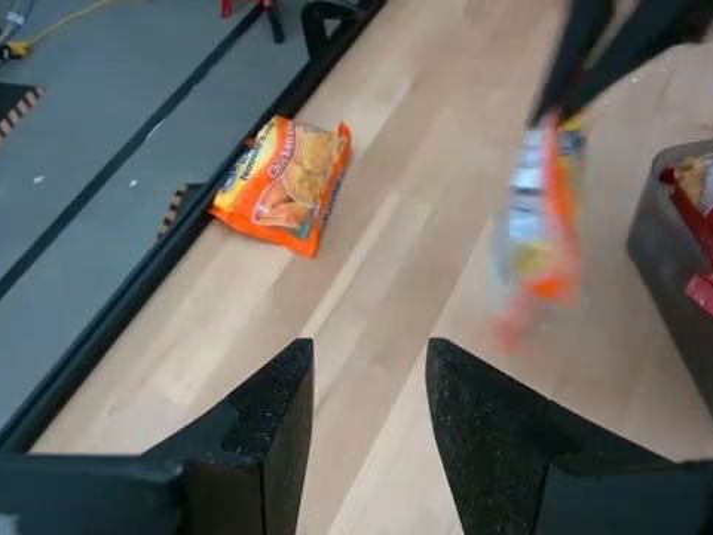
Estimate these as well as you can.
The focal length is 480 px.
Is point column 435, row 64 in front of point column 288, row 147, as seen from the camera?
Nope
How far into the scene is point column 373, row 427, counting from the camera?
I'd say 0.346 meters.
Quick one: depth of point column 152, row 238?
I'd say 1.570 meters.
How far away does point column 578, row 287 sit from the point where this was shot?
Roughly 0.386 meters from the viewpoint.
